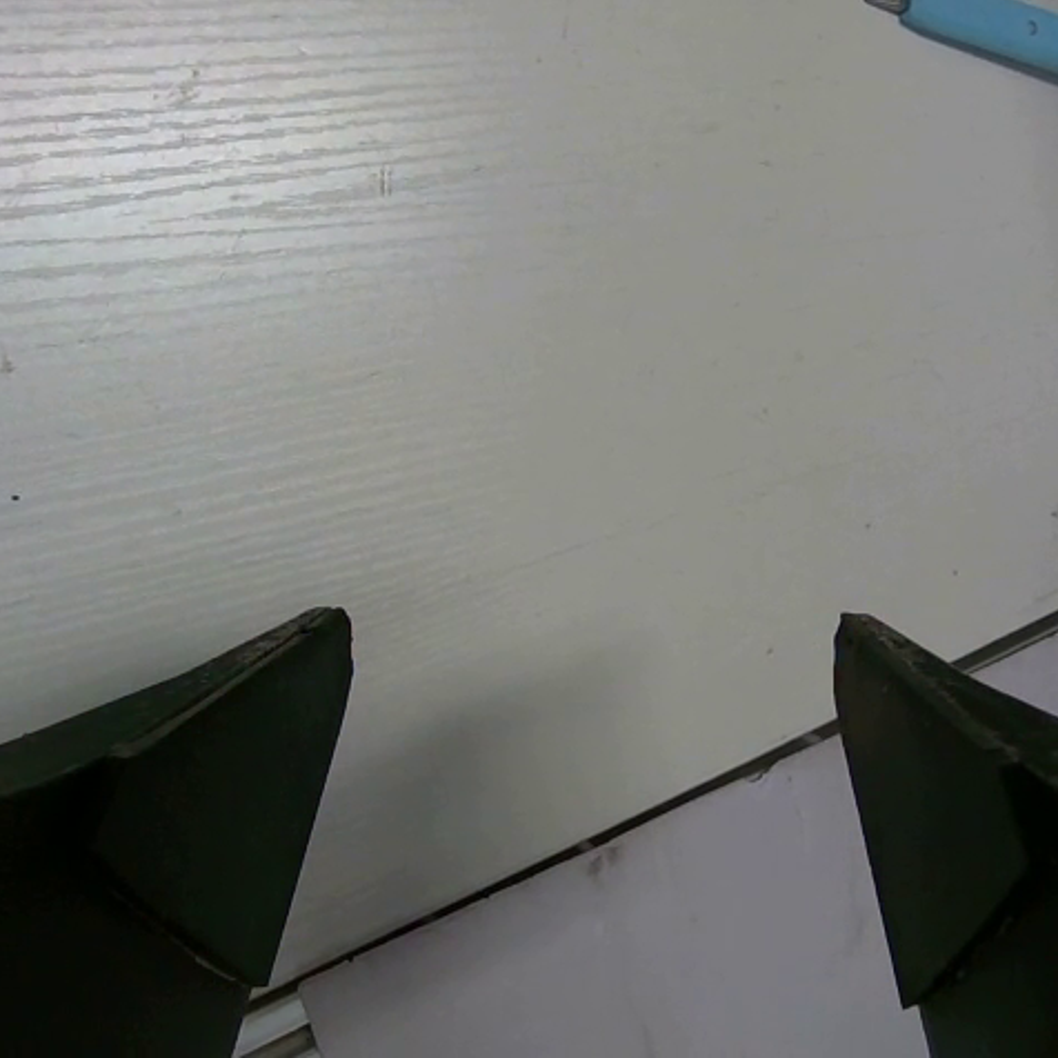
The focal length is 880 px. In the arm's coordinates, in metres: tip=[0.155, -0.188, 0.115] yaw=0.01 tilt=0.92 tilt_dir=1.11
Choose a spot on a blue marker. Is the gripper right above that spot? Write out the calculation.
Blue marker: at (1014, 30)
Going straight down, the gripper lands at: (405, 562)
Offset right in the picture ≈ 0.221 m
Offset up in the picture ≈ 0.184 m
Picture right, in the arm's axes = (cos(yaw), sin(yaw)) = (cos(0.01), sin(0.01)) = (1.000, 0.010)
Picture up, in the arm's axes = (-sin(yaw), cos(yaw)) = (-0.010, 1.000)
Move = offset right × picture right + offset up × picture up = 0.221 × (1.000, 0.010) + 0.184 × (-0.010, 1.000) = (0.219, 0.186) m
New position = tip + move = (0.155, -0.188) + (0.219, 0.186) = (0.374, -0.002) m
Length of the move = √(0.219² + 0.186²) = 0.287 m
Lined up (within 0.02 m)? 0.287 ≥ 0.02, so no
